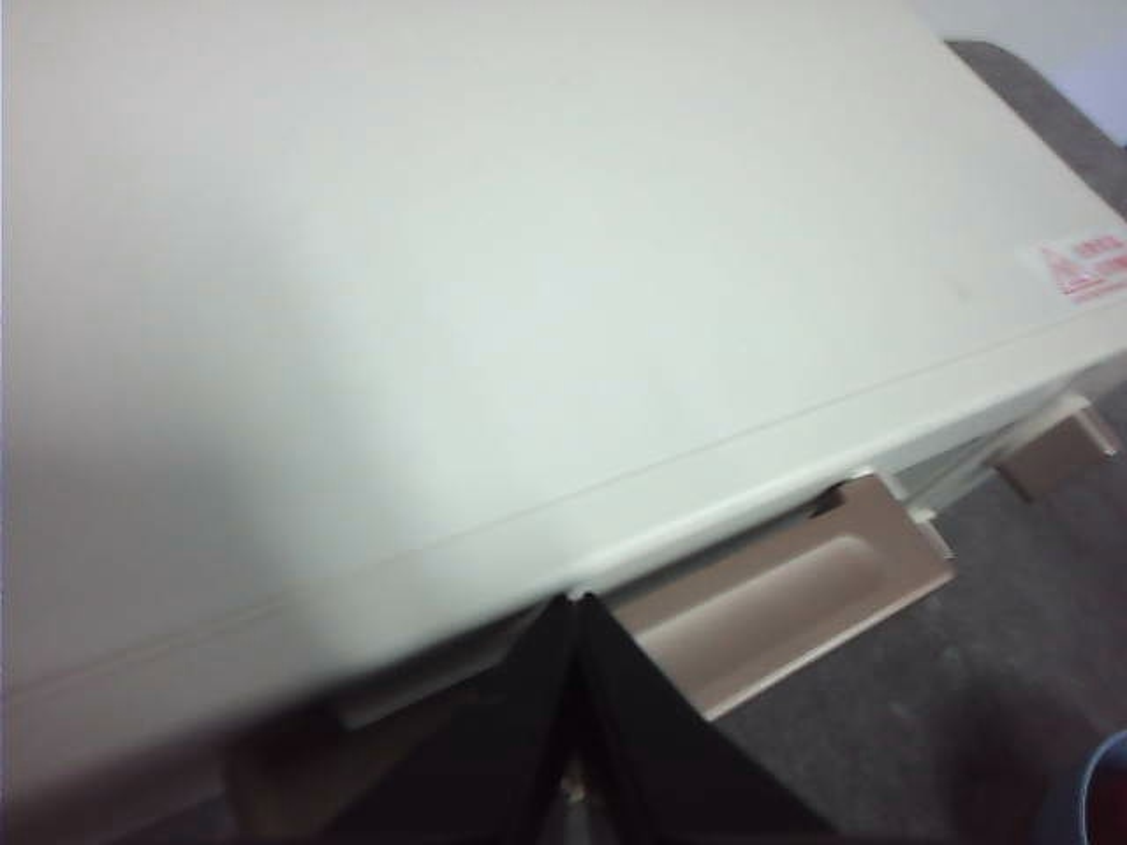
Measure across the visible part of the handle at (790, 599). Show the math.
Actual span ≈ 2.3 cm
Edge pixels: (755, 539), (823, 654)
Span in the image = √((823 − 755)² + (654 − 539)²) = 134 px
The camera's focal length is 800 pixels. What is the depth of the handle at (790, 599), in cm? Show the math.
Distance from the camera = focal length × actual span / span in the image = 800 × 2.3 / 134 = 13.7 cm
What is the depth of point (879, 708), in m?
0.37
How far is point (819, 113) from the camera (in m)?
0.22
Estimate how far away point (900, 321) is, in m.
0.18
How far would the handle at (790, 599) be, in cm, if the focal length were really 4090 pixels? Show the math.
Distance from the camera = focal length × actual span / span in the image = 4090 × 2.3 / 134 = 70.2 cm
